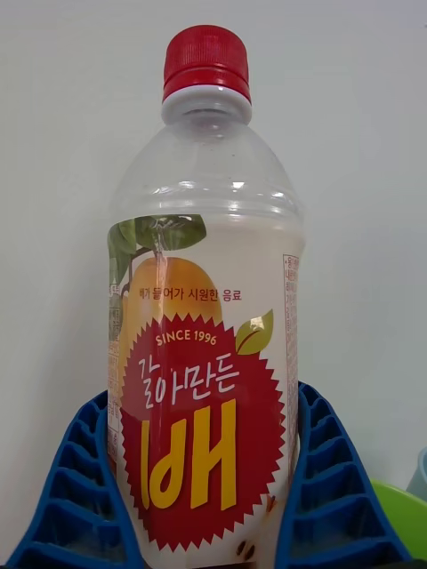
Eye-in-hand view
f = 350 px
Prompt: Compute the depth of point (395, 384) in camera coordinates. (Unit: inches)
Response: 15.7 inches or so.

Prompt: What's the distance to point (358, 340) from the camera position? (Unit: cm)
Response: That's 36.4 centimetres.

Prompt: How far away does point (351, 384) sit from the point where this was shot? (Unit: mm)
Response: Roughly 377 millimetres.

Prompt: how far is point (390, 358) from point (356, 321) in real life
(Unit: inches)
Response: Approximately 2.9 inches.

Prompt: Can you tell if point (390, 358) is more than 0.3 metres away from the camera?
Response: yes

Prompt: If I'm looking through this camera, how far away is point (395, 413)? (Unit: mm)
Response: It's about 405 millimetres away.

